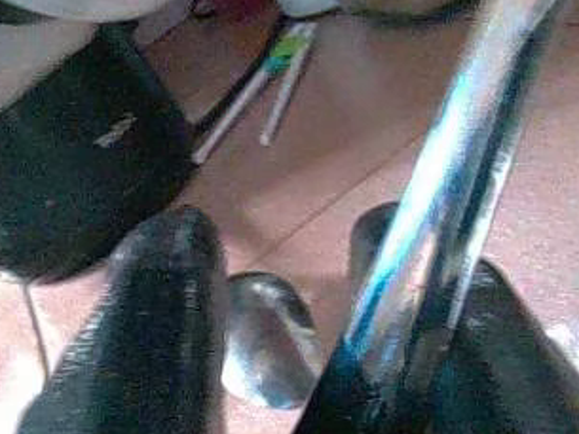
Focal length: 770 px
**How far off is pixel (234, 218) from whoever took this picture?**
About 368 mm from the camera.

**How far off is pixel (251, 235) from whoever took this picture?**
About 345 mm from the camera.

**How far off is pixel (405, 137) from whoever took this picture?**
About 344 mm from the camera.

**How far off is pixel (268, 192) from whoever took this picture?**
About 374 mm from the camera.

**How far off is pixel (86, 353) from whoever took this picture?**
About 68 mm from the camera.

**How far off is pixel (462, 340) from whoever took this picture?**
About 69 mm from the camera.

**What is the direct line distance between pixel (234, 218) and pixel (268, 192)?**
It's about 22 mm.

